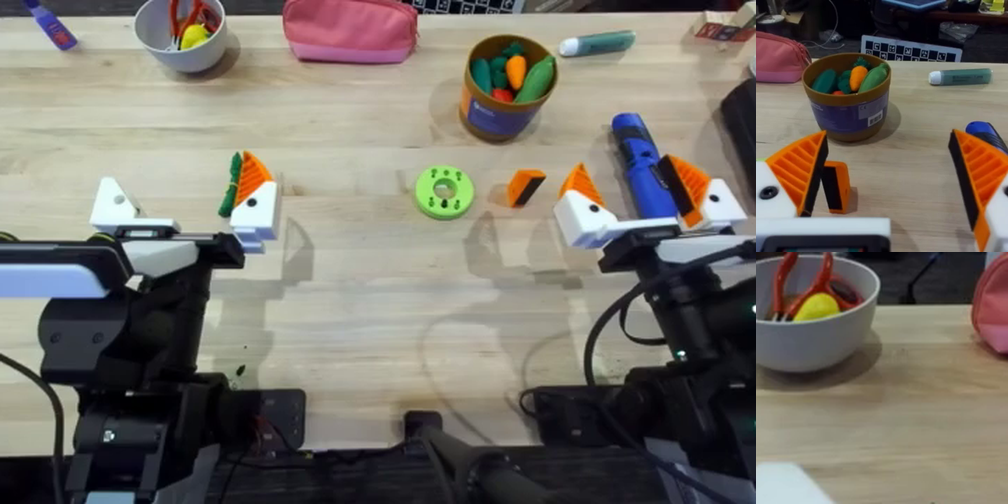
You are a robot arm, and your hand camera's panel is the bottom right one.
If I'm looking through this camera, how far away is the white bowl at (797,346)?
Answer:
51.8 cm
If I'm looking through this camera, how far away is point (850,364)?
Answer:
57.7 cm
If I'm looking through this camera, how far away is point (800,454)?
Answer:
46.5 cm
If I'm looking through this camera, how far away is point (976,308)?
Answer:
58.5 cm
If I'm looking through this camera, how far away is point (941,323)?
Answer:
64.1 cm
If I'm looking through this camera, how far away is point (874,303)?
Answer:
54.7 cm
